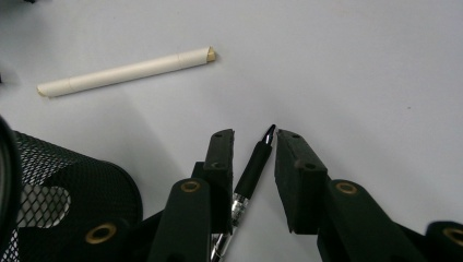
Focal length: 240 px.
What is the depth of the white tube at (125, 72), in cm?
19.3
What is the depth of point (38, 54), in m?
0.218
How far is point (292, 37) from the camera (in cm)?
20.0
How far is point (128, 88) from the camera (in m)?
0.195
